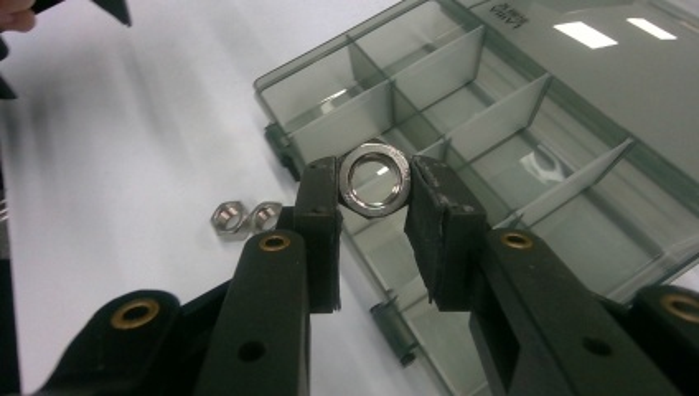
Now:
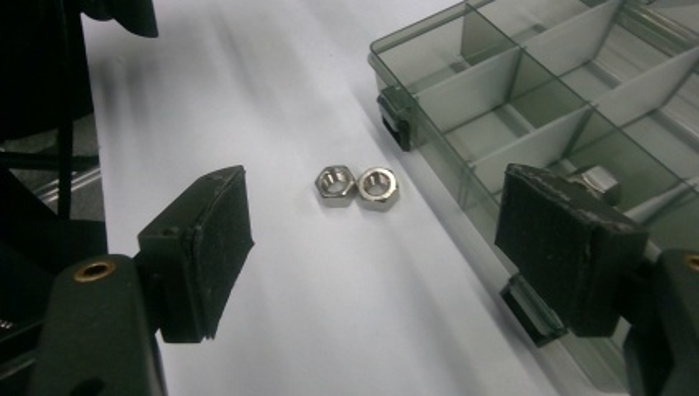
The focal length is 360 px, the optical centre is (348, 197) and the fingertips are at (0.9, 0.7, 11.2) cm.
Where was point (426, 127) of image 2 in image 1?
[303, 164]
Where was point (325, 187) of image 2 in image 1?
[221, 223]
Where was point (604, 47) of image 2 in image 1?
[481, 68]
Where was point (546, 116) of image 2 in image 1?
[422, 142]
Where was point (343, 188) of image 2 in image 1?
[237, 224]
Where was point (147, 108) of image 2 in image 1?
[52, 147]
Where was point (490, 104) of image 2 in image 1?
[379, 129]
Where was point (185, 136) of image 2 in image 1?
[91, 175]
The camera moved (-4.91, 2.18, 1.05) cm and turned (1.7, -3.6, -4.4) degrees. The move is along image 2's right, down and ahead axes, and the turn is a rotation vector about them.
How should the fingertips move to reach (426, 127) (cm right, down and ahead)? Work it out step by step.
In image 1: (303, 164)
Lens distortion: small
Corrected for the turn = (303, 164) rotated by (-1.7, 3.6, 4.4) degrees = (328, 172)
Disparity in x = 328 - 426 = -98 px
Pixels from centre = 328 - 348 = -20 px
Depth = (focal length * move right - pixels from centre * move ahead) / disparity = (360 * (-4.91) - (-20) * 1.05) / (-98) = (-1767.6 - (-21)) / (-98) = -1746.6 / (-98) = 17.8 cm
Right of the camera = (x - centre x) * depth / focal length = (426 - 348) * 17.8 / 360 = 3.9 cm
Down from the camera = (y - centre y) * depth / focal length = (127 - 197) * 17.8 / 360 = -3.5 cm
Offset = (right, down, depth) - fingertips = (3.9, -3.5, 17.8) - (0.9, 0.7, 11.2) = (3.0, -4.2, 6.6) cm
Is that point where the fingertips would close? no
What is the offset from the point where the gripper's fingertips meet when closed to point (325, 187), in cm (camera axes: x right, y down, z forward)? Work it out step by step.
In image 1: (221, 223)
Lens distortion: small
Corrected for the turn = (221, 223) rotated by (-1.7, 3.6, 4.4) degrees = (244, 224)
Disparity in x = 244 - 325 = -81 px
Pixels from centre = 244 - 348 = -104 px
Depth = (focal length * move right - pixels from centre * move ahead) / disparity = (360 * (-4.91) - (-104) * 1.05) / (-81) = (-1767.6 - (-109.2)) / (-81) = -1658.4 / (-81) = 20.5 cm
Right of the camera = (x - centre x) * depth / focal length = (325 - 348) * 20.5 / 360 = -1.3 cm
Down from the camera = (y - centre y) * depth / focal length = (187 - 197) * 20.5 / 360 = -0.6 cm
Offset = (right, down, depth) - fingertips = (-1.3, -0.6, 20.5) - (0.9, 0.7, 11.2) = (-2.2, -1.3, 9.3) cm
Is that point where the fingertips would close? no
